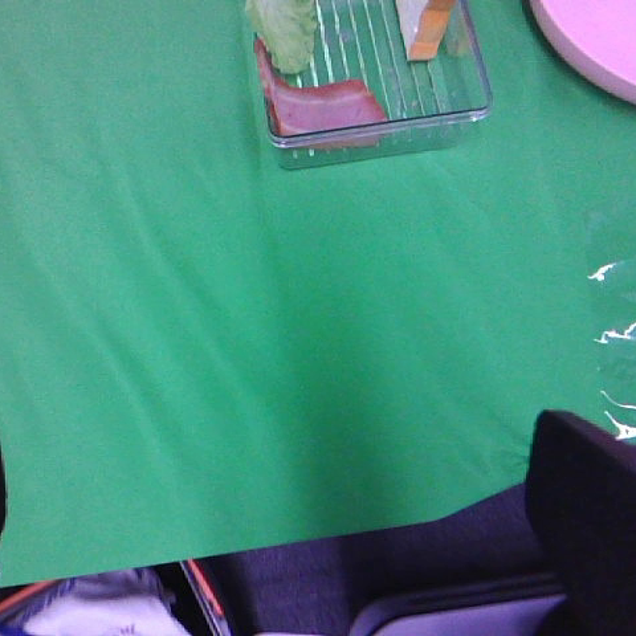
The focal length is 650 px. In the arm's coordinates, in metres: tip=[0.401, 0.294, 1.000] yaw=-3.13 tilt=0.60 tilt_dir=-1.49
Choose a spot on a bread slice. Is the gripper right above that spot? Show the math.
Bread slice: pixel (424, 23)
Spot straight below the gripper: (274, 452)
Gap right in the picture ≈ 0.092 m
Gap up in the picture ≈ 0.268 m
Picture right, in the arm's axes = (cos(yaw), sin(yaw)) = (cos(-3.13), sin(-3.13)) = (-1.000, -0.012)
Picture up, in the arm's axes = (-sin(yaw), cos(yaw)) = (0.012, -1.000)
Move = gap right * picture right + gap up * picture up = 0.092 * (-1.000, -0.012) + 0.268 * (0.012, -1.000) = (-0.089, -0.269) m
Goal = tip + move = (0.401, 0.294) + (-0.089, -0.269) = (0.312, 0.025) m
Length of the move = sqrt((-0.089)^2 + (-0.269)^2) = 0.283 m
Lined up (within 0.02 m)? 0.283 >= 0.02, so no
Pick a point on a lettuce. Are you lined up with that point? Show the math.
Lettuce: pixel (284, 23)
Spot straight below the gripper: (274, 452)
Gap right in the picture ≈ 0.003 m
Gap up in the picture ≈ 0.289 m
Picture right, in the arm's axes = (cos(yaw), sin(yaw)) = (cos(-3.13), sin(-3.13)) = (-1.000, -0.012)
Picture up, in the arm's axes = (-sin(yaw), cos(yaw)) = (0.012, -1.000)
Move = gap right * picture right + gap up * picture up = 0.003 * (-1.000, -0.012) + 0.289 * (0.012, -1.000) = (0.000, -0.289) m
Goal = tip + move = (0.401, 0.294) + (0.000, -0.289) = (0.401, 0.005) m
Length of the move = sqrt(0.000^2 + (-0.289)^2) = 0.289 m
Lined up (within 0.02 m)? 0.289 >= 0.02, so no
